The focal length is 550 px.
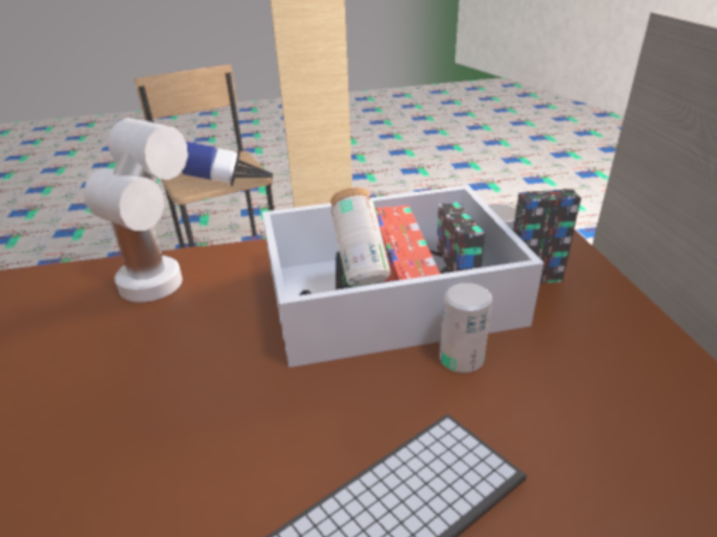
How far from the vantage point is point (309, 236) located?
1.05 metres

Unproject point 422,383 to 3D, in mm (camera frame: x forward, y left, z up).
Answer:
(792, -93, -169)

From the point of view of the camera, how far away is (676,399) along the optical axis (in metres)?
0.75

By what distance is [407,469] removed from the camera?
643 mm

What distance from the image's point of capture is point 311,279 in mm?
1037

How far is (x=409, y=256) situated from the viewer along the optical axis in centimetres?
86.1

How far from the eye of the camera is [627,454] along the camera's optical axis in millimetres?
674

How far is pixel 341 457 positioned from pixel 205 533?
185mm

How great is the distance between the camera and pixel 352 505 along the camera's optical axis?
60.4cm

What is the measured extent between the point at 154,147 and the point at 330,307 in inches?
16.13

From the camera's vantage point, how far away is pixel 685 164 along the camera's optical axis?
3.416 ft

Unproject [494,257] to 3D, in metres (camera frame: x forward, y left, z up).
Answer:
(0.981, -0.240, 0.017)

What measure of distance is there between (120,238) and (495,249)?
653 mm

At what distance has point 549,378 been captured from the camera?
2.606 ft

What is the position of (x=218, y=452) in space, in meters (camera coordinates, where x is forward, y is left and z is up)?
(0.694, 0.183, -0.241)

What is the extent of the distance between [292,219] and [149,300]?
0.982 ft
